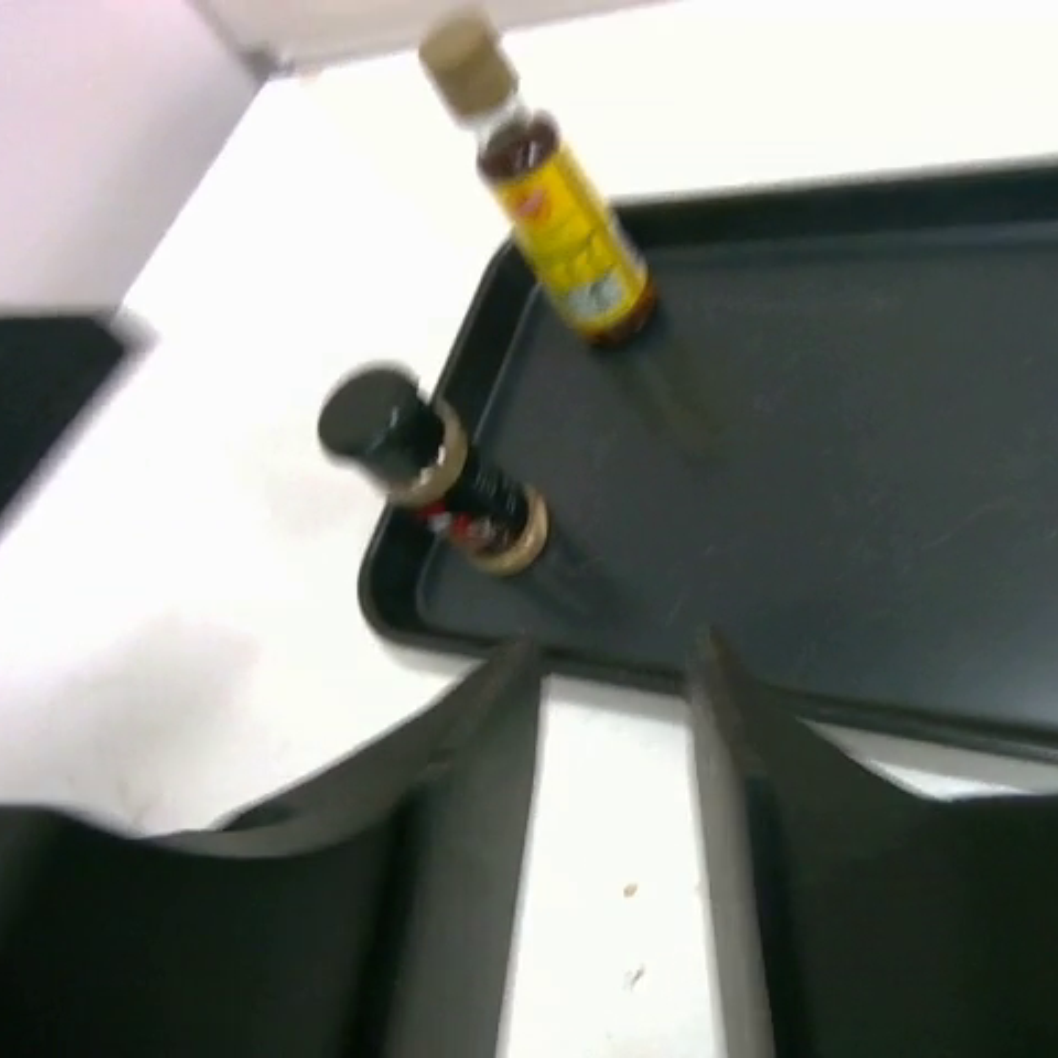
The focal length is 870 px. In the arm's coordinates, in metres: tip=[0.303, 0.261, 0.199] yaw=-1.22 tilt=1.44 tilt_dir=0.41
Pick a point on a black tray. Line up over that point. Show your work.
Black tray: pixel (940, 435)
Spot straight below the gripper: (825, 849)
Offset right in the picture ≈ 0.063 m
Offset up in the picture ≈ 0.147 m
Picture right, in the arm's axes = (cos(yaw), sin(yaw)) = (cos(-1.22), sin(-1.22)) = (0.344, -0.939)
Picture up, in the arm's axes = (-sin(yaw), cos(yaw)) = (0.939, 0.344)
Move = offset right * picture right + offset up * picture up = 0.063 * (0.344, -0.939) + 0.147 * (0.939, 0.344) = (0.160, -0.009) m
Target = tip + move = (0.303, 0.261) + (0.160, -0.009) = (0.463, 0.252) m
Distance to move = sqrt(0.160^2 + (-0.009)^2) = 0.160 m
Lined up before moving (within 0.02 m)? 0.160 >= 0.02, so no
